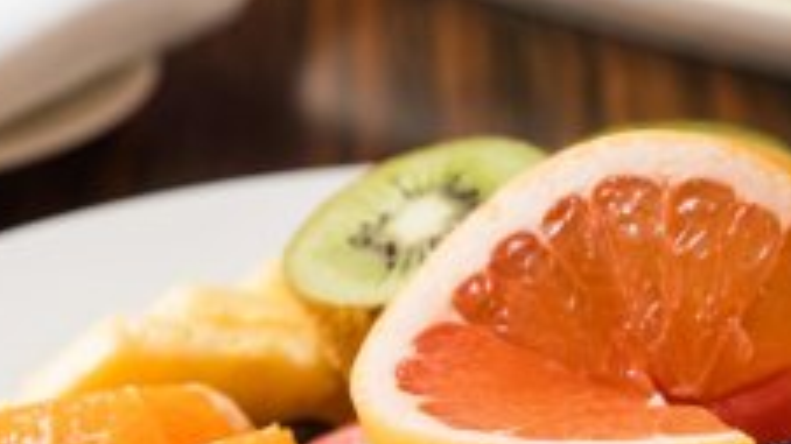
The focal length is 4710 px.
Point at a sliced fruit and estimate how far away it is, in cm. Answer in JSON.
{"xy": [631, 323], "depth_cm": 71.5}
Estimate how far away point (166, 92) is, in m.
1.00
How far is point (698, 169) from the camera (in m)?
0.71
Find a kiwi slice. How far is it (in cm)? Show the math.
Pixel: (397, 218)
Edge pixels: (295, 288), (523, 141)
Apparent size = sqrt((523 - 295)^2 + (288 - 141)^2) = 271 px
Physical size: about 4.6 cm
Distance = focal length * physical size / apparent size = 4710 * 4.6 / 271 = 79.9 cm
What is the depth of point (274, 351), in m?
0.77
